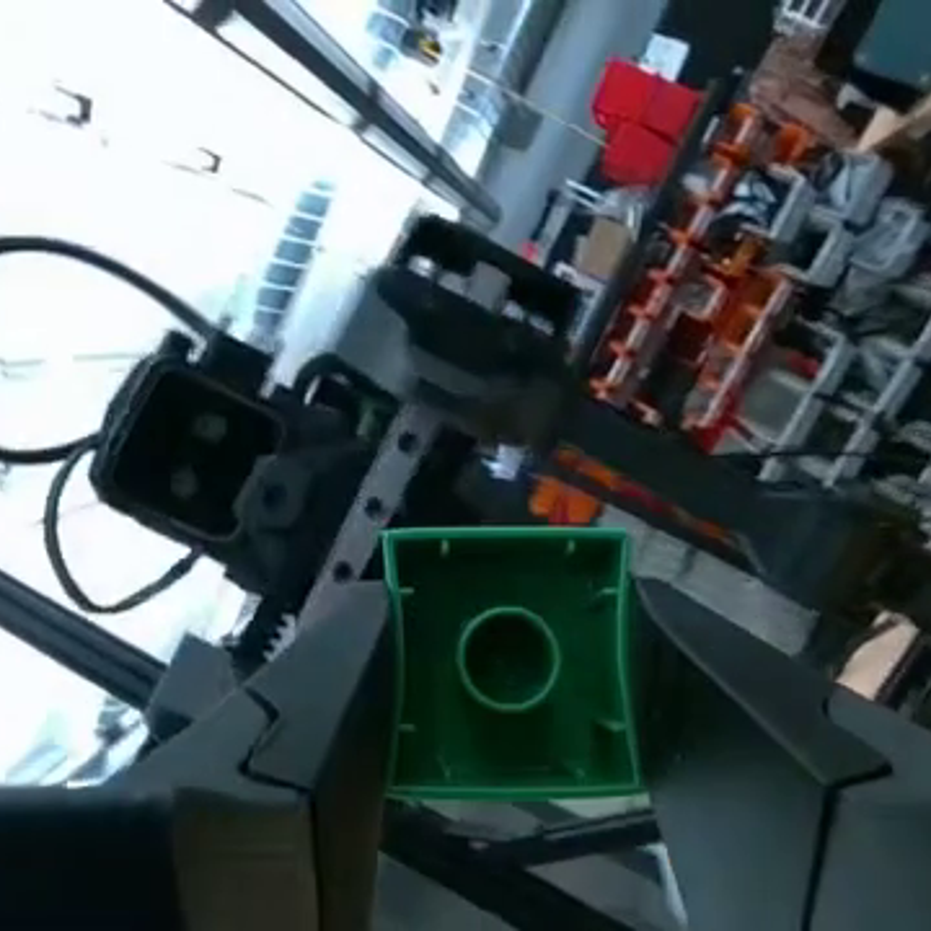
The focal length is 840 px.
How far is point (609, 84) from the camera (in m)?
2.059
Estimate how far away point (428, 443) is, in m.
0.230
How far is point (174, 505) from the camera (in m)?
0.245
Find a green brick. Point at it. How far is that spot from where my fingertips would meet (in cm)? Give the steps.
Where the fingertips would meet: at (503, 613), depth ≈ 10.9 cm
Green brick: at (502, 658), depth ≈ 10.4 cm
Forward = object depth − fingertip depth = 10.4 − 10.9 = -0.5 cm
Right of the fingertips ≈ -0.1 cm
Down from the fingertips ≈ 0.5 cm
Total distance = √(forward² + right² + down²) = √((-0.5)² + (-0.1)² + 0.5²) = 0.7 cm
